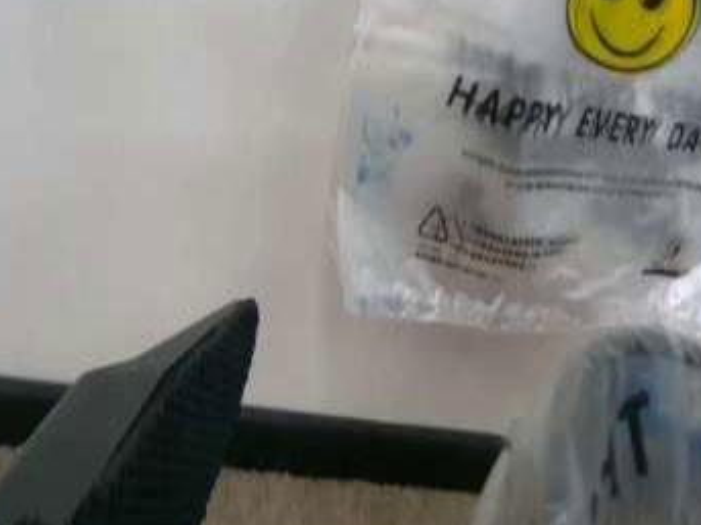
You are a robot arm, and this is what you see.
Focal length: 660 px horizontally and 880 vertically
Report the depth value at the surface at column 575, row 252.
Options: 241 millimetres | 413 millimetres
413 millimetres

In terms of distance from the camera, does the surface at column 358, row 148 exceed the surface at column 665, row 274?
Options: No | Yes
No

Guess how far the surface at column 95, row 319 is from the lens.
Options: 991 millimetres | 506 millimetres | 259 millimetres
506 millimetres

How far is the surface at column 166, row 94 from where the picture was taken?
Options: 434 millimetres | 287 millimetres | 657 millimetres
434 millimetres

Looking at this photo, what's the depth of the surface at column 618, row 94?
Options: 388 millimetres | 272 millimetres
388 millimetres

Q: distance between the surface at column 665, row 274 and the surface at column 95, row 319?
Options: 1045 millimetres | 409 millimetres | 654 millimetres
409 millimetres

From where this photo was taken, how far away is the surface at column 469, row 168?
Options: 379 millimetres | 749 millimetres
379 millimetres

